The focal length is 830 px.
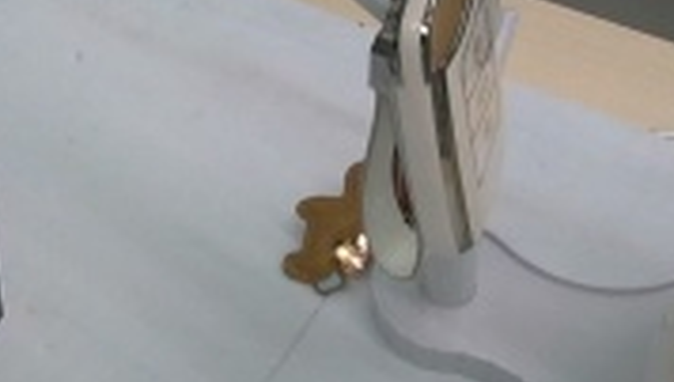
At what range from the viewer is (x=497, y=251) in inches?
12.71

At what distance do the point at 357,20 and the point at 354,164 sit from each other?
0.383 feet

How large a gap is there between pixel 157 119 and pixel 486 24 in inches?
9.08

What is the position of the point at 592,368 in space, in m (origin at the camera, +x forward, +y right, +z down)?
(0.291, 0.087, 0.060)

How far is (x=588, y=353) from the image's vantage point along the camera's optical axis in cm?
29.5

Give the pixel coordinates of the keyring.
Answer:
(429, 122)

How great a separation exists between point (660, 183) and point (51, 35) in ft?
1.027

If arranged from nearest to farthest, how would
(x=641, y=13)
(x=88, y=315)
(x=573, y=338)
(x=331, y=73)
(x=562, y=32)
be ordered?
(x=573, y=338) → (x=88, y=315) → (x=331, y=73) → (x=562, y=32) → (x=641, y=13)

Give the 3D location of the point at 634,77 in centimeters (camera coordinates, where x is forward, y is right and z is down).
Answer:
(41.4, 14.8, -5.7)

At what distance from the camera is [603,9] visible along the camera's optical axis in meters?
1.346

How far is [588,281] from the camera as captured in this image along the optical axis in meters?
0.311

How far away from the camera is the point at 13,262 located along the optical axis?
0.350m

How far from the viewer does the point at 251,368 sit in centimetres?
31.5

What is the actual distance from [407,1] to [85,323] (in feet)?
0.722

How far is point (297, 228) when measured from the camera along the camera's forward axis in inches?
13.79

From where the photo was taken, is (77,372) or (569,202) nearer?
(77,372)

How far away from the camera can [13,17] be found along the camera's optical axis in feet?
1.473

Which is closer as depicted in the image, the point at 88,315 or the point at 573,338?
the point at 573,338
